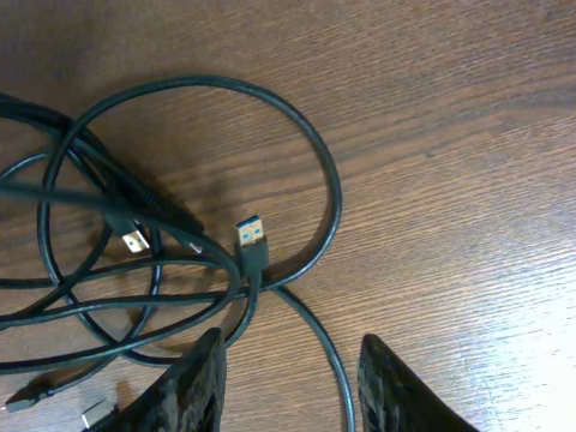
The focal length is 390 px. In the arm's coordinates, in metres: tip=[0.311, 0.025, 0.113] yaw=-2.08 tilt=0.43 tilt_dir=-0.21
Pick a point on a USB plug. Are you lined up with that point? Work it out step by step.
USB plug: at (252, 235)
Spot straight below the gripper: (325, 273)
Error right in the image ~ -0.041 m
Error up in the image ~ 0.021 m
Image right, in the arm's axes = (cos(yaw), sin(yaw)) = (cos(-2.08), sin(-2.08)) = (-0.487, -0.873)
Image up, in the arm's axes = (-sin(yaw), cos(yaw)) = (0.873, -0.487)
Move = error right * image right + error up * image up = -0.041 * (-0.487, -0.873) + 0.021 * (0.873, -0.487) = (0.038, 0.026) m
Target = tip + move = (0.311, 0.025) + (0.038, 0.026) = (0.349, 0.051) m
Length of the move = sqrt(0.038**2 + 0.026**2) = 0.046 m
Lined up (within 0.02 m)? 0.046 >= 0.02, so no
